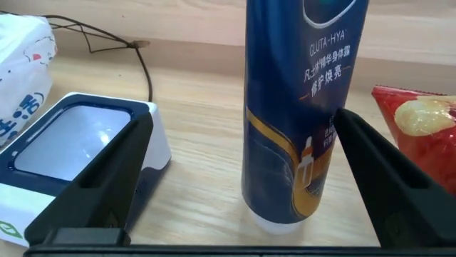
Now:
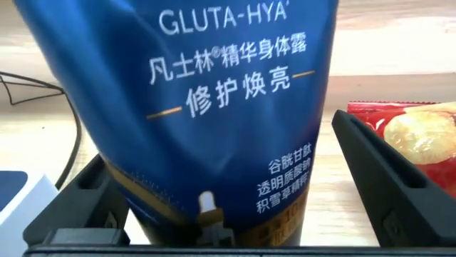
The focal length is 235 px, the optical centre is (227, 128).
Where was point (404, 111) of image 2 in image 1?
[416, 98]
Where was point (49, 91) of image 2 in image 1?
[117, 43]
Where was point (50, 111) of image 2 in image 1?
[122, 61]
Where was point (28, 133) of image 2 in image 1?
[109, 78]
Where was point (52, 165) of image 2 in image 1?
hidden
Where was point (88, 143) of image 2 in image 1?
[157, 92]
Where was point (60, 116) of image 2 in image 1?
[131, 67]
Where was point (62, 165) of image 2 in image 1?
hidden
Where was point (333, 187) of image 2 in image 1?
hidden
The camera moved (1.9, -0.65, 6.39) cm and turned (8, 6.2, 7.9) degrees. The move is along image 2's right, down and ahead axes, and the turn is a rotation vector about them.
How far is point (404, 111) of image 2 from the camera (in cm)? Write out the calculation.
Same point in image 1: (416, 98)
Lens distortion: small
Corrected for the turn = (416, 98) rotated by (-8, -6.2, -7.9) degrees = (372, 110)
Shift in x = 372 − 404 = -32 px
Pixels from centre = 372 − 227 = 145 px
Depth = (focal length × move right − pixels from centre × move ahead) / shift = (235 × 1.9 − 145 × 6.39) / (-32) = (446.5 − 926.55) / (-32) = -480.05 / (-32) = 15.0 cm
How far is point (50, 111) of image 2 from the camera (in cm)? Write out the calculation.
Same point in image 1: (122, 61)
Lens distortion: small
Corrected for the turn = (122, 61) rotated by (-8, -6.2, -7.9) degrees = (87, 110)
Shift in x = 87 − 50 = 37 px
Pixels from centre = 87 − 227 = -140 px
Depth = (focal length × move right − pixels from centre × move ahead) / shift = (235 × 1.9 − (-140) × 6.39) / 37 = (446.5 − (-894.6)) / 37 = 1341.1 / 37 = 36.2 cm
